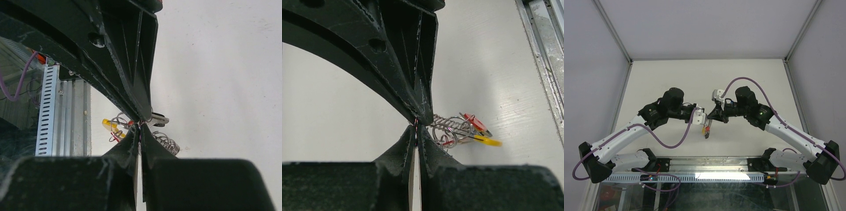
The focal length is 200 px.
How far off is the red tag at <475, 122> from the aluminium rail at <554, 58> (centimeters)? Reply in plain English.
approx 16.4 centimetres
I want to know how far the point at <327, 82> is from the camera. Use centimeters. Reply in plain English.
Roughly 53.6 centimetres.
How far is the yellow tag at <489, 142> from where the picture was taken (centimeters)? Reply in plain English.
The yellow tag at <489, 142> sits about 34.2 centimetres away.
